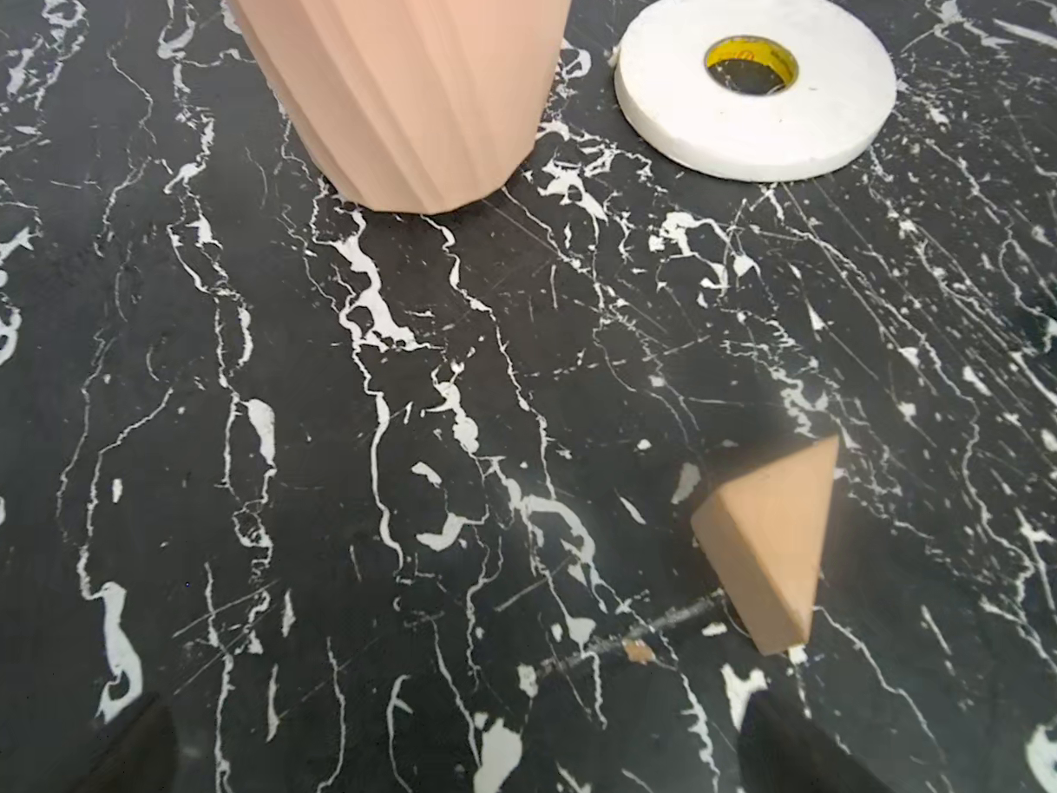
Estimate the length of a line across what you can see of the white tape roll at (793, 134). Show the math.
Physical span: about 12.0 cm
Edge pixels: (616, 81), (896, 81)
Span in the image = 896 - 616 = 280 px
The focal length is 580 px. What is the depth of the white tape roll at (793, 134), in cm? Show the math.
Depth = focal length * physical span / span in the image = 580 * 12.0 / 280 = 24.9 cm
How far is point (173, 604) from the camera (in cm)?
18.7
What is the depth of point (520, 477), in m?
0.198
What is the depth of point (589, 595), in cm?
17.9
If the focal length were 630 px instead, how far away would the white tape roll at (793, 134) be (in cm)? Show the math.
Depth = focal length * physical span / span in the image = 630 * 12.0 / 280 = 27.0 cm
